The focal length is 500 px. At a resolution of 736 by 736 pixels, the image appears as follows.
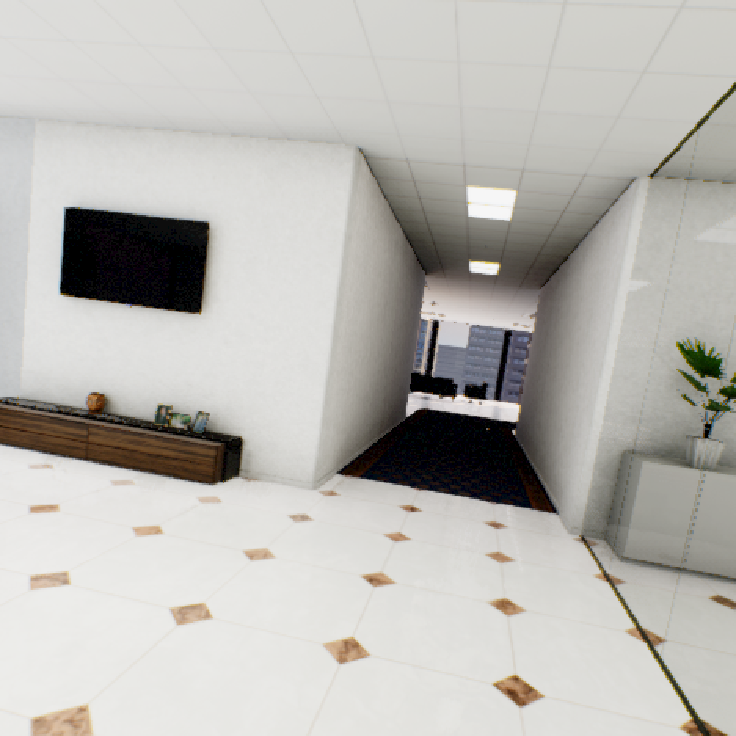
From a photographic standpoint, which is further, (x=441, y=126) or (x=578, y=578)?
(x=441, y=126)

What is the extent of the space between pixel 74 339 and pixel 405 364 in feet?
18.5

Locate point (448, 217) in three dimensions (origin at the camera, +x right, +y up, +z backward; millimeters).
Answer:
(967, 1747, -6099)

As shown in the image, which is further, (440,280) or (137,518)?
(440,280)

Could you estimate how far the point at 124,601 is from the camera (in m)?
2.32

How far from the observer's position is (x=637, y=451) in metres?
4.07

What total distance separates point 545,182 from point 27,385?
5303 mm

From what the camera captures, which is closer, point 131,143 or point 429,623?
point 429,623

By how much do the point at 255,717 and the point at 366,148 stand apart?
416 cm

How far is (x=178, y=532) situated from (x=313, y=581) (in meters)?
1.02

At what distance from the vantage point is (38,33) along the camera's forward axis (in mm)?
3511

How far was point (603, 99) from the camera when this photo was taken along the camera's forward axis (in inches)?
123

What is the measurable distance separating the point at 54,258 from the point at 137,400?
158cm

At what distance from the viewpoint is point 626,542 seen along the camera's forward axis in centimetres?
361

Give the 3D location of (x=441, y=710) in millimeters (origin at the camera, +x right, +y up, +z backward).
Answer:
(286, -1321, -1804)

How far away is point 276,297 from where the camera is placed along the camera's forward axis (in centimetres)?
460

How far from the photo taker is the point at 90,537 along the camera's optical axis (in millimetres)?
2974

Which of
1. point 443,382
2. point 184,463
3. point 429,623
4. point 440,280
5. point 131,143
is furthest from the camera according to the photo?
point 443,382

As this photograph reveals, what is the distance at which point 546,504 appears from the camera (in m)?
5.04

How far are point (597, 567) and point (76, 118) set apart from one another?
5818mm

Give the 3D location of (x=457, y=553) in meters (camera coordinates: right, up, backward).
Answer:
(0.64, -1.32, -3.42)

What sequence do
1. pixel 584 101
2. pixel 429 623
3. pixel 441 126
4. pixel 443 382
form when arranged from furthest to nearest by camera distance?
pixel 443 382 > pixel 441 126 > pixel 584 101 > pixel 429 623

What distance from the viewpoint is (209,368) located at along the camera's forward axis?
187 inches
